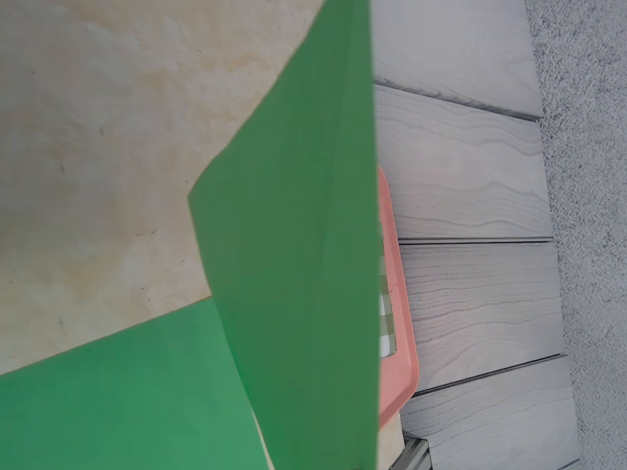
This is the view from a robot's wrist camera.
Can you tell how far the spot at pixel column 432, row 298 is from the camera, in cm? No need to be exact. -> Estimated at 48 centimeters.
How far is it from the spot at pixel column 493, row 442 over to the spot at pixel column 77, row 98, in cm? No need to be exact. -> Roughly 56 centimeters.
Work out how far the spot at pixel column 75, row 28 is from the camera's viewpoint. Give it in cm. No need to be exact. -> Depth: 25 centimeters.
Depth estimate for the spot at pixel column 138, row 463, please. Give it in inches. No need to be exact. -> Maybe 9 inches.
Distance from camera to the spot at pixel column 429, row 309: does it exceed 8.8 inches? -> Yes
